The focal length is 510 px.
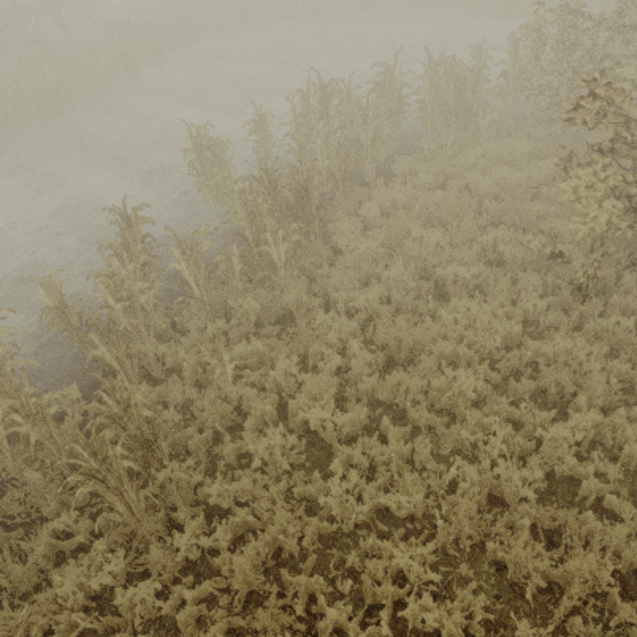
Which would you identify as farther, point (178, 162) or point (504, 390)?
point (178, 162)

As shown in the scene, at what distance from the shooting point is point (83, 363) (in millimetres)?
8095

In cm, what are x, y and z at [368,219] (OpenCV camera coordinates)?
(96, -196, 1009)

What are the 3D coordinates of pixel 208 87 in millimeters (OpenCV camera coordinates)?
(-4310, -8940, 19552)

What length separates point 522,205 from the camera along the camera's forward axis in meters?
9.26

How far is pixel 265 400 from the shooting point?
6.91 metres

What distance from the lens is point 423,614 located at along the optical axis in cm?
455

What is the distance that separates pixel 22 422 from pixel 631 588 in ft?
21.7

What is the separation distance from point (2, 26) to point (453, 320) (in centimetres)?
2326

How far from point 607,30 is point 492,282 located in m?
6.43

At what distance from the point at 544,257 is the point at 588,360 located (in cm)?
211

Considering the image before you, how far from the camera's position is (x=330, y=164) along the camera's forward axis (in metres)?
10.5

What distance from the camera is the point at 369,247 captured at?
8.94m

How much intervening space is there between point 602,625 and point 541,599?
516 mm

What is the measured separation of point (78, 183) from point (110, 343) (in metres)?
9.23

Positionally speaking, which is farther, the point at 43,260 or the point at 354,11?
the point at 354,11

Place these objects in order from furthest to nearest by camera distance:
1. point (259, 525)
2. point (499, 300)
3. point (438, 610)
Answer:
point (499, 300) → point (259, 525) → point (438, 610)

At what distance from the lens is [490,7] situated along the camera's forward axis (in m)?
21.9

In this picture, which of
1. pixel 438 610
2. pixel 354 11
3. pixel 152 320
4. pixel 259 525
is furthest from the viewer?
pixel 354 11

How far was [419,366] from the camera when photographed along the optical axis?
22.7 ft

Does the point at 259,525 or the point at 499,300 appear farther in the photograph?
the point at 499,300

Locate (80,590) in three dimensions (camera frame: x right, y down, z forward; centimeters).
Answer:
(-249, 283, 513)

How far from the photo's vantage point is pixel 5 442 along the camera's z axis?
595 centimetres
